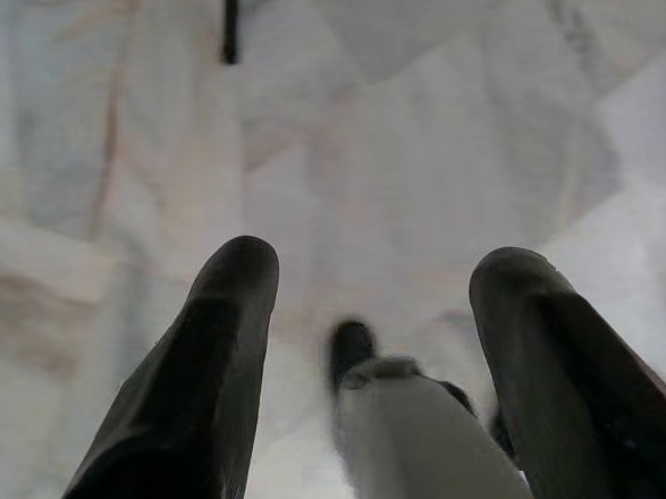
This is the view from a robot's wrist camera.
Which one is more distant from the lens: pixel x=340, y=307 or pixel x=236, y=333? Pixel x=340, y=307
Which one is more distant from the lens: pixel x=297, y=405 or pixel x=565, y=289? Pixel x=297, y=405
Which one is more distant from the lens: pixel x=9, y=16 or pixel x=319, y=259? Pixel x=9, y=16
